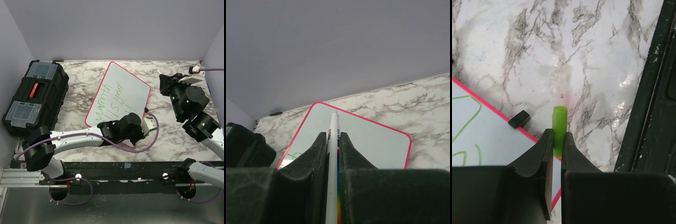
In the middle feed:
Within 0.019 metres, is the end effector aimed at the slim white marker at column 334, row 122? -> Yes.
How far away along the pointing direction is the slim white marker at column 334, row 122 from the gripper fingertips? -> Approx. 0.8 inches.
